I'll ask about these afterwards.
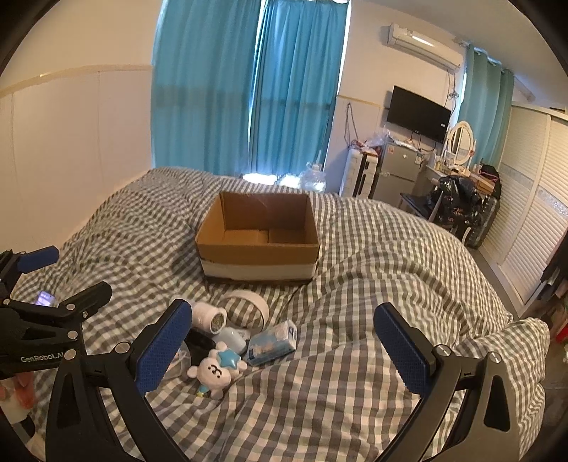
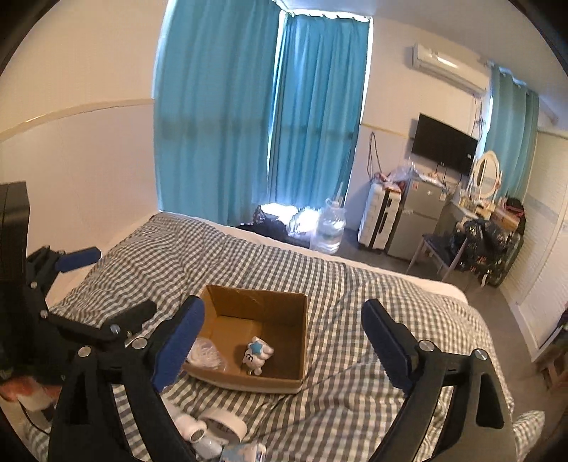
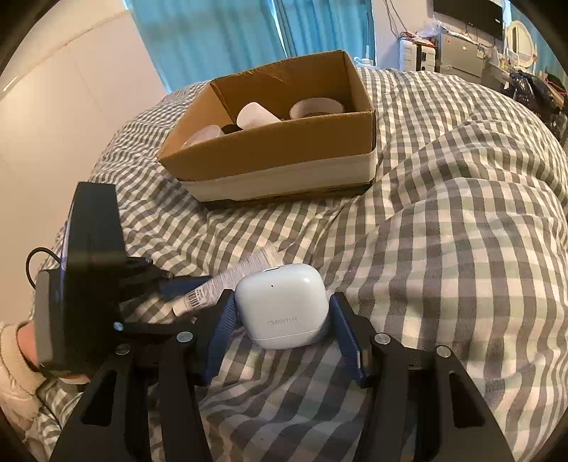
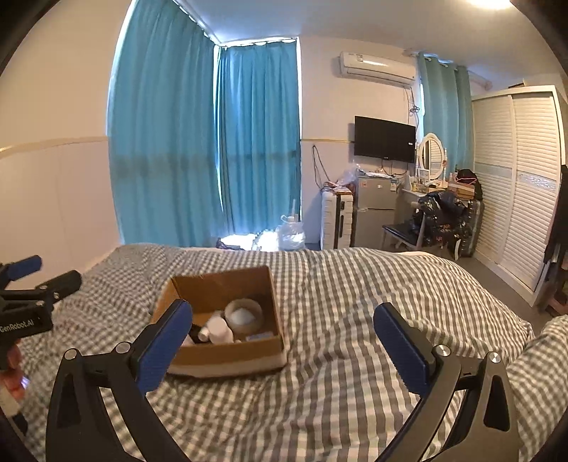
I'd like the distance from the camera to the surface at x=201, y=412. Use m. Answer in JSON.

{"answer_m": 0.238}

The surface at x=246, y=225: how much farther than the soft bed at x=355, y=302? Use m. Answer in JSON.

{"answer_m": 2.181}

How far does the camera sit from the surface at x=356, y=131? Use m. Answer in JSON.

{"answer_m": 2.022}

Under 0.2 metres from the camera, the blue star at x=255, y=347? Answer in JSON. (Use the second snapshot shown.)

{"answer": false}

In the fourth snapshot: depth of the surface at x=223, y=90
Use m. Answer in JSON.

{"answer_m": 2.045}

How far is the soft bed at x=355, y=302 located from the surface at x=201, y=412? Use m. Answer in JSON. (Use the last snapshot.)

{"answer_m": 0.350}

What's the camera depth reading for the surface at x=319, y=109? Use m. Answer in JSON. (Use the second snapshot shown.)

{"answer_m": 2.022}

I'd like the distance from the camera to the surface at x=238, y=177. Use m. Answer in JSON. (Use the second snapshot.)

{"answer_m": 1.824}

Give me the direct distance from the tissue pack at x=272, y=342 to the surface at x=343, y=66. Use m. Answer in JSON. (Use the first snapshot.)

{"answer_m": 2.569}

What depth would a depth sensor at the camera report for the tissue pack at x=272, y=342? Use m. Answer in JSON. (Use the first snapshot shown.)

{"answer_m": 0.269}

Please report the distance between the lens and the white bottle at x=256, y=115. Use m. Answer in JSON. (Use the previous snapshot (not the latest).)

{"answer_m": 0.197}

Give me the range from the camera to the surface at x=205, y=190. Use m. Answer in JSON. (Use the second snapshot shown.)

{"answer_m": 1.455}

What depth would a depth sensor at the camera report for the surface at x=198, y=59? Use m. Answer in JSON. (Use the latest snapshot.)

{"answer_m": 1.466}

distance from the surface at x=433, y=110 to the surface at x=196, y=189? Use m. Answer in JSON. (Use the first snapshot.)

{"answer_m": 2.467}

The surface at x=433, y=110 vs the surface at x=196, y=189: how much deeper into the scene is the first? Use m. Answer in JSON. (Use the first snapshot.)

{"answer_m": 0.948}

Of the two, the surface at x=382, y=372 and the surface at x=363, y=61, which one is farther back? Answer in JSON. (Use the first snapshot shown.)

{"answer": "surface at x=363, y=61"}

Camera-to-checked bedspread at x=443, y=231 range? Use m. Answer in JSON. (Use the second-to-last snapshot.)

{"answer_m": 0.111}

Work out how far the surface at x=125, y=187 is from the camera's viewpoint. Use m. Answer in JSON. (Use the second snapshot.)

{"answer_m": 0.736}

